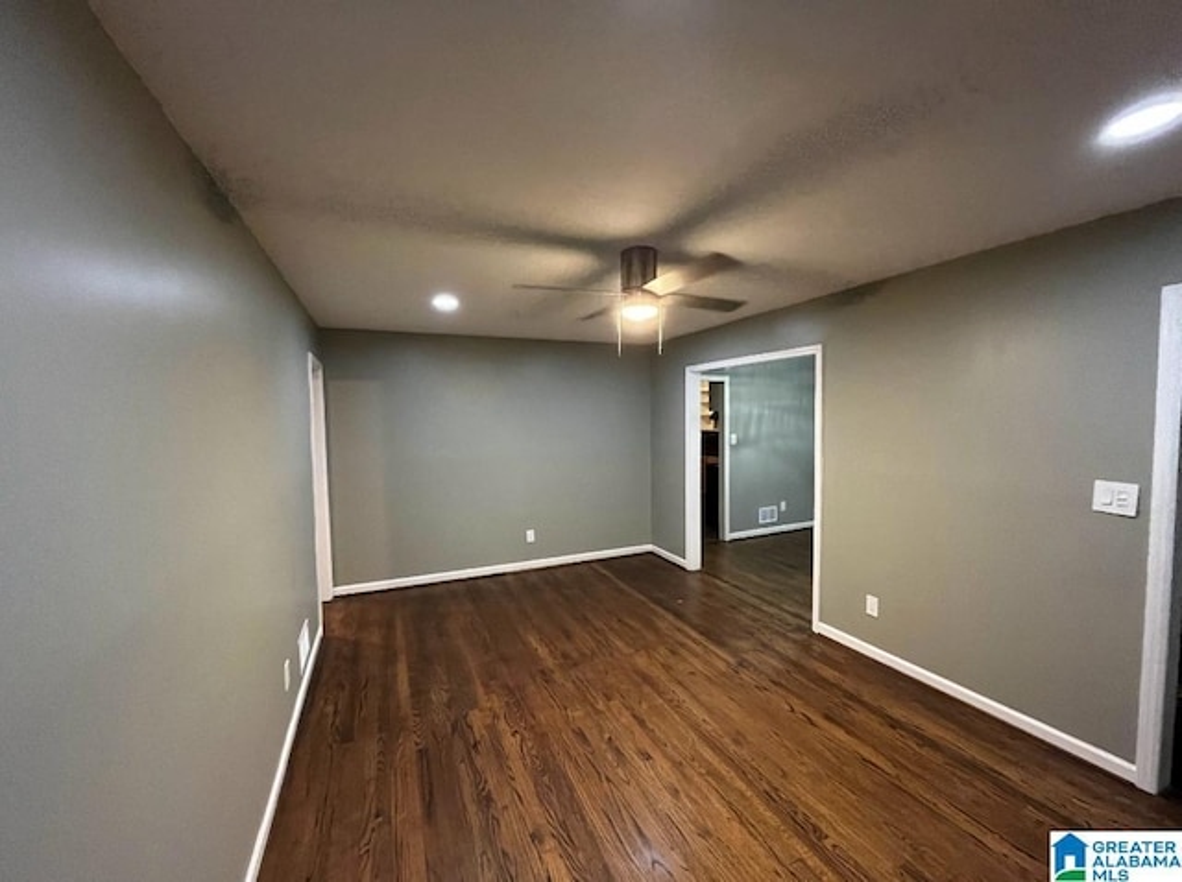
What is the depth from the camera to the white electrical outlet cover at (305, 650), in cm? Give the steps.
Edges: (303, 622), (305, 673)
True size parallel to the image plane ≈ 28.6 cm
Apparent size = √((305 − 303)² + (673 − 622)²) = 51 px
Focal length ≈ 490 px
Distance from the camera = focal length × true size ÷ apparent size = 490 × 28.6 ÷ 51 = 274.8 cm
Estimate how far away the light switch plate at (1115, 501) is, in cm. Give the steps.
Edges: (1091, 498), (1139, 498)
True size parallel to the image plane ≈ 19.5 cm
Apparent size = 1139 − 1091 = 48 px
Distance from the camera = focal length × true size ÷ apparent size = 490 × 19.5 ÷ 48 = 199.1 cm
